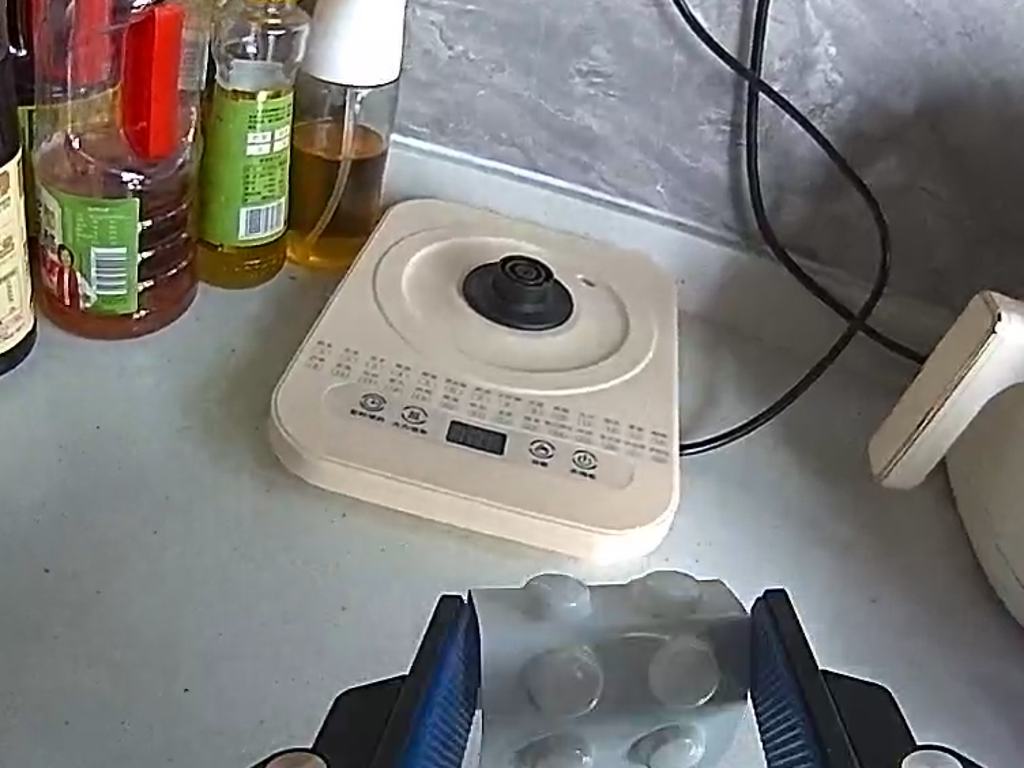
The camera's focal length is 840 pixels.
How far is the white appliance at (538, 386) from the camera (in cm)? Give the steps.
Actual span ≈ 17.0 cm
Edge pixels: (315, 325), (678, 425)
Span in pixels = √((678 − 315)² + (425 − 325)²) = 377 px
Distance = focal length × actual span / span in pixels = 840 × 17.0 / 377 = 37.9 cm
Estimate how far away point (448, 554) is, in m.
0.323
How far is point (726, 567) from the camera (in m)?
0.363
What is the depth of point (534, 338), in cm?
40.2
